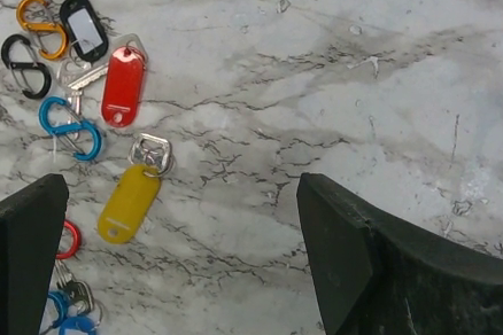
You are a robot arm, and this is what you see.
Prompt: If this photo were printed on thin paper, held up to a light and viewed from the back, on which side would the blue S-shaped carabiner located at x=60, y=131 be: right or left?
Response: Right

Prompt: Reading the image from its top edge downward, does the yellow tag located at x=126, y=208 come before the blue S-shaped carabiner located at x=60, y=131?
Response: No

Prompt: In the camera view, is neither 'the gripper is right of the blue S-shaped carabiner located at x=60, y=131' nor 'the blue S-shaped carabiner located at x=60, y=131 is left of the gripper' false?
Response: Yes

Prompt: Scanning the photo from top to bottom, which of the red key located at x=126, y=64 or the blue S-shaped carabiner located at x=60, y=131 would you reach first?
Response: The red key

